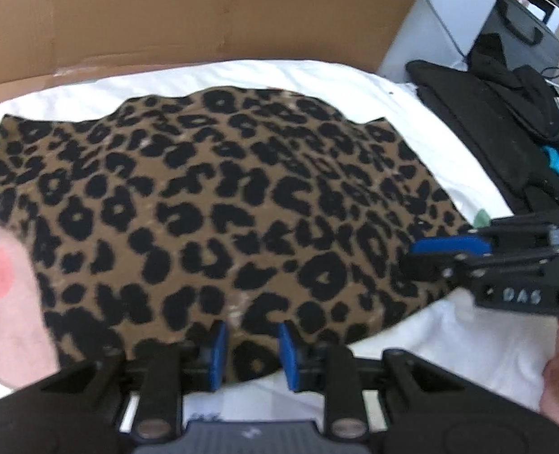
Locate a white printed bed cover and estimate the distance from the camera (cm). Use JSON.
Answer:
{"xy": [457, 340], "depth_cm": 20.2}

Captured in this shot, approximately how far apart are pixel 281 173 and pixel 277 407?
5.30 inches

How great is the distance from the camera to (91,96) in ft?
0.880

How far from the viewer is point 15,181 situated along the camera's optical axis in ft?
0.548

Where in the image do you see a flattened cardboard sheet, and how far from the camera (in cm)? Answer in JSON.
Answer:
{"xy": [120, 2], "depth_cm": 28.6}

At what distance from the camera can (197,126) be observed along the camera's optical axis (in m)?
0.207

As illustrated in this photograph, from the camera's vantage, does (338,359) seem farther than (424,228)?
No

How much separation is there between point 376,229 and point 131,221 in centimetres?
14.7

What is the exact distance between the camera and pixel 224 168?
0.633 feet

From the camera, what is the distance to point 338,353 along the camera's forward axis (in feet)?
0.310

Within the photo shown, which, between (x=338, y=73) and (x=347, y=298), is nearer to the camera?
(x=347, y=298)

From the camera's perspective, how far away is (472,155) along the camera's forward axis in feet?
1.143

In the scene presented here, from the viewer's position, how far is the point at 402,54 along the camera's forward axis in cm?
44.7

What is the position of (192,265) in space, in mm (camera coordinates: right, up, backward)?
(-43, -19, -162)

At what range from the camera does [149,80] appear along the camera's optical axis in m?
0.304

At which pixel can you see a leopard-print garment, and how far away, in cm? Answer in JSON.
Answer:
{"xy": [210, 205], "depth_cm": 18.0}

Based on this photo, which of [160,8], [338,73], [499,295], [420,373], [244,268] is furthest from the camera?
[338,73]

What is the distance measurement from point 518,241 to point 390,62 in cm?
38.8

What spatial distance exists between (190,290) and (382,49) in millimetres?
431

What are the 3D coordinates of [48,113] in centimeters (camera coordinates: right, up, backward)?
(-20.8, 11.0, -24.1)
